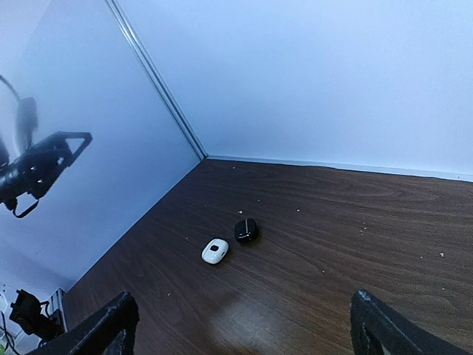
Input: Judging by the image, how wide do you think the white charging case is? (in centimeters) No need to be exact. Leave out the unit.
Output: 5
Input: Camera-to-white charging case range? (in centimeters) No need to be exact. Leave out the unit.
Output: 46
